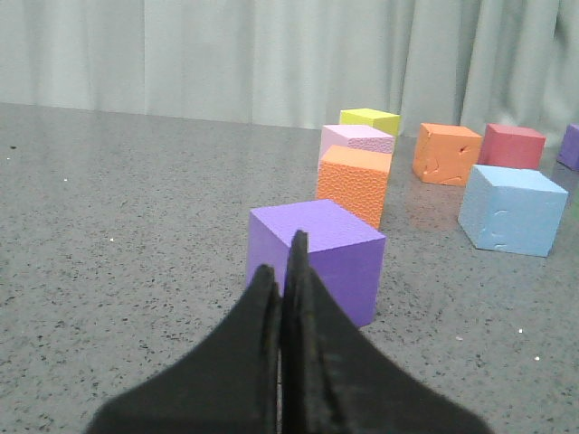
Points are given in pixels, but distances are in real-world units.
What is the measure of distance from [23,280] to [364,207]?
25.8cm

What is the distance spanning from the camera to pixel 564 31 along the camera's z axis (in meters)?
0.742

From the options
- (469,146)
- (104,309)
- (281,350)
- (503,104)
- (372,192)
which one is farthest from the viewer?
(503,104)

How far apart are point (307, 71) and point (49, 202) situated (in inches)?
18.42

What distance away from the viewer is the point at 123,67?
28.90 inches

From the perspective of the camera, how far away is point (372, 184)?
1.240ft

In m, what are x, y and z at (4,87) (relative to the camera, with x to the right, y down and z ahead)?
(-0.475, -0.185, 0.749)

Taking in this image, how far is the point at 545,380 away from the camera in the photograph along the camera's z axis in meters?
0.242

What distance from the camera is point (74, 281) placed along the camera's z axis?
288 mm

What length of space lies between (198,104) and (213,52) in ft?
0.288

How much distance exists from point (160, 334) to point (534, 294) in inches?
10.21

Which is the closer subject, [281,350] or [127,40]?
[281,350]

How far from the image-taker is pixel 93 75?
73.9 centimetres

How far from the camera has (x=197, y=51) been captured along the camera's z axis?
2.385ft

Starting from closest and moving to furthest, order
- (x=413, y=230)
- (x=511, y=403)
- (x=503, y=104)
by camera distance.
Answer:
(x=511, y=403) < (x=413, y=230) < (x=503, y=104)

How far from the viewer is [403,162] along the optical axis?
0.624 m

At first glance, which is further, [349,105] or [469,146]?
[349,105]

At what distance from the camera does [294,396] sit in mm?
80

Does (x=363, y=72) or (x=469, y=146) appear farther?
(x=363, y=72)

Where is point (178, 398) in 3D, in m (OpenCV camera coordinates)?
(-0.014, 0.025, 0.057)

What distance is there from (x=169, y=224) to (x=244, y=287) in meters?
0.113

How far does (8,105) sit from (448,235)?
72.3 centimetres

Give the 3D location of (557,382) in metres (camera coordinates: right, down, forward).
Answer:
(0.144, 0.099, 0.241)
